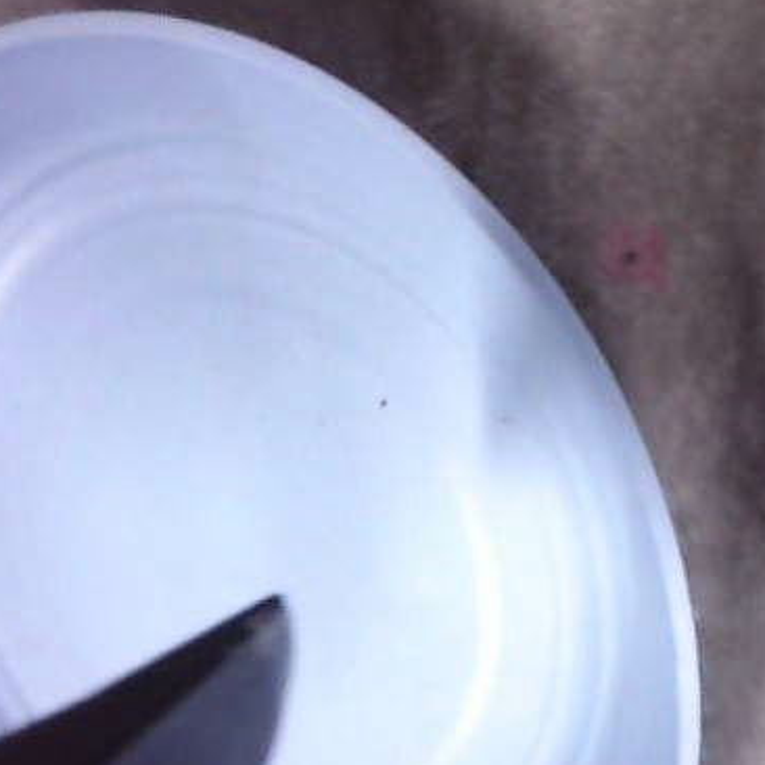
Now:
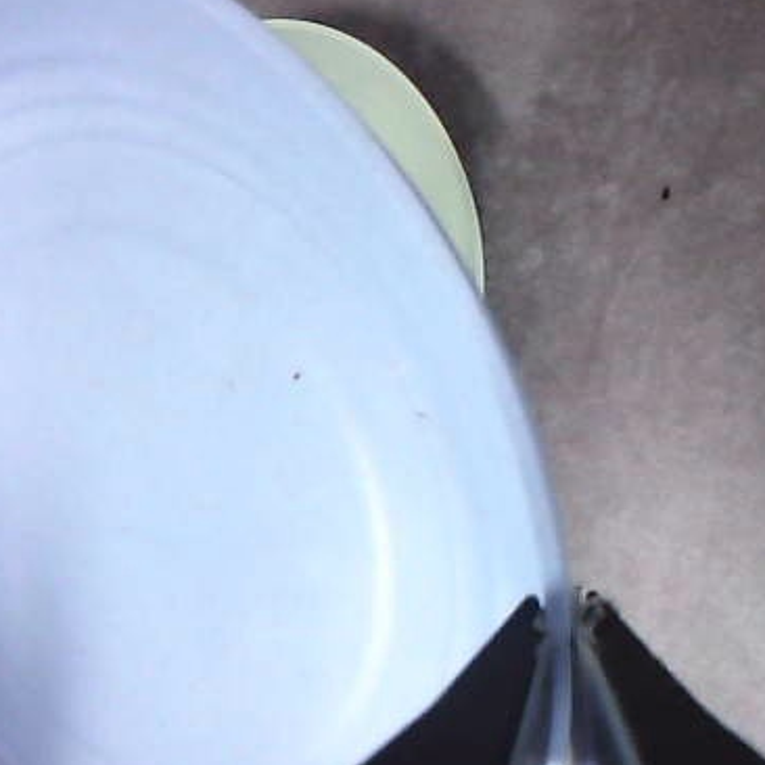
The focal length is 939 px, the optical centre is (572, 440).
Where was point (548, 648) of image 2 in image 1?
on the gripper
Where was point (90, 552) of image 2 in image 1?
out of view
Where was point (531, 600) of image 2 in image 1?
on the gripper
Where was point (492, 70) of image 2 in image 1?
out of view
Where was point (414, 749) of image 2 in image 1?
on the gripper
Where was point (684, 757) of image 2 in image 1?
on the gripper
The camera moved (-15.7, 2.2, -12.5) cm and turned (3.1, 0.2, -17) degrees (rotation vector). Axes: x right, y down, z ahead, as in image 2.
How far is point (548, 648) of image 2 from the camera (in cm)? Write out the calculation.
In image 1: it moves with the camera, so can't triangulate
Depth by eye ≈ 11.4 cm
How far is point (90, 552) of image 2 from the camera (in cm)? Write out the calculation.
In image 1: out of view, so can't triangulate
Depth by eye ≈ 19.2 cm
